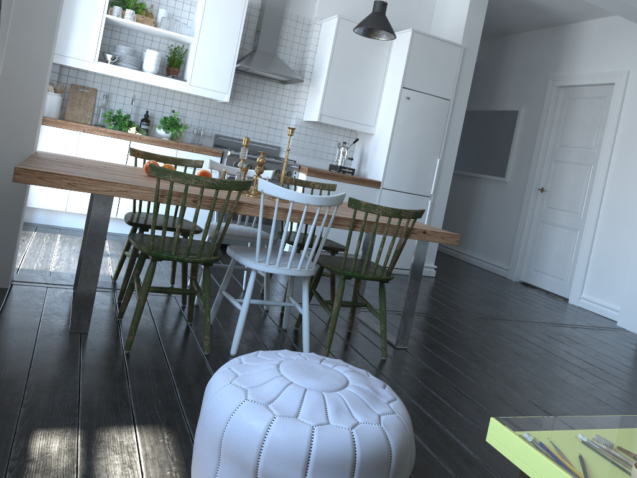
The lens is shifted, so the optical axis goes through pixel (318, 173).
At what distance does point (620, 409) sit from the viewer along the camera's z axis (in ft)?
9.44

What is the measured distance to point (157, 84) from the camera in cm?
484

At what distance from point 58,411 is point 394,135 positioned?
400cm

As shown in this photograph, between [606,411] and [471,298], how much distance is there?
7.20 ft

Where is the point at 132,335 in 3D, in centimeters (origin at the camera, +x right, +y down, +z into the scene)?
(-81, 70, 238)

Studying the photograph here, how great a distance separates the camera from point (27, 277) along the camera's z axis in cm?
309

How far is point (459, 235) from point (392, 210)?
20.8 inches

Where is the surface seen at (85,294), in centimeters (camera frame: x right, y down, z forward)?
(-105, 54, 247)

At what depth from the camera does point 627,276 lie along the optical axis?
16.5ft

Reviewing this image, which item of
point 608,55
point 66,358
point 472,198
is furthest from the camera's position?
point 472,198

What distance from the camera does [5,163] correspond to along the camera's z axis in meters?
2.80

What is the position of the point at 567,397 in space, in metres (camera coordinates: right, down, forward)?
(1.32, 1.18, 2.90)

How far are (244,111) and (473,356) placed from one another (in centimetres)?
331

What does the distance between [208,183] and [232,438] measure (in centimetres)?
124

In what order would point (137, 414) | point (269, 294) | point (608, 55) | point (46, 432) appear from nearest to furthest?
1. point (46, 432)
2. point (137, 414)
3. point (269, 294)
4. point (608, 55)

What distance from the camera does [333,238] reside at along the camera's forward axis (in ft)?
16.9

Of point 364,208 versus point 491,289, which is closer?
point 364,208

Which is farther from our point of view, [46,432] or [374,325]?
[374,325]

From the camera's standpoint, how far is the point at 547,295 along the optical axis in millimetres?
5936

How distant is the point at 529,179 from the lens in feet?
21.5

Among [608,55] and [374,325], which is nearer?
[374,325]

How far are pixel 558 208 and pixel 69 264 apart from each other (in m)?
5.08
